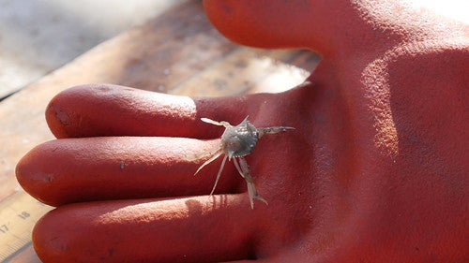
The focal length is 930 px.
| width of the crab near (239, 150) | 3.5cm |
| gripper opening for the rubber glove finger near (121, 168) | 2.2cm |
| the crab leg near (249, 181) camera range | 34.5cm |
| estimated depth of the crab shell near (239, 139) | 34.5cm |
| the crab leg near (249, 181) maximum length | 2.1cm |
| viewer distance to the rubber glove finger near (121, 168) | 33.9cm |
